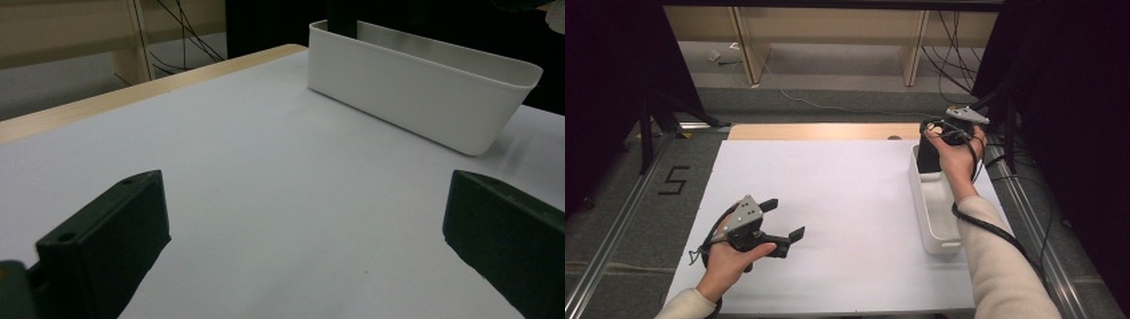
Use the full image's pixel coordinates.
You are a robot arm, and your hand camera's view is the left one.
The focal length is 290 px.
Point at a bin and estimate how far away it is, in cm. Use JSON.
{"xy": [428, 99], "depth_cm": 34.1}
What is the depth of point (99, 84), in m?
1.851
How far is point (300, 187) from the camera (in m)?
0.285
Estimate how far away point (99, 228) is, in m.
0.060
